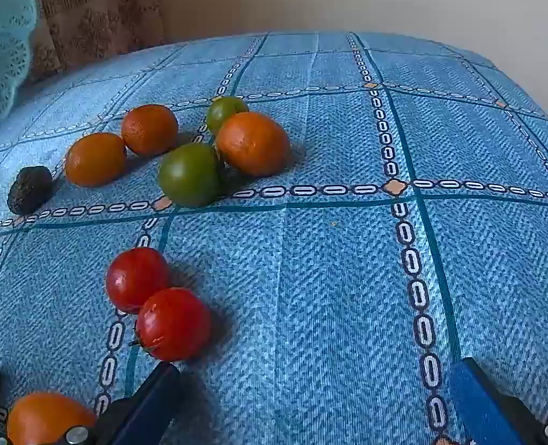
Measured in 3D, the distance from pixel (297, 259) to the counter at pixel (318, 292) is 0.7 inches.
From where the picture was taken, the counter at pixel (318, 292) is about 5.0 inches away.
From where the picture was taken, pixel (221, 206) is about 6.6 inches away.
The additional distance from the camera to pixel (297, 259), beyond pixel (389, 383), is 1.7 inches.
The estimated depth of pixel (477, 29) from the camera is 32.8 inches.
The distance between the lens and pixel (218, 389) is 4.1 inches.
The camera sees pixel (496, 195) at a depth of 6.0 inches.
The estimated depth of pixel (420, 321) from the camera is 4.4 inches.
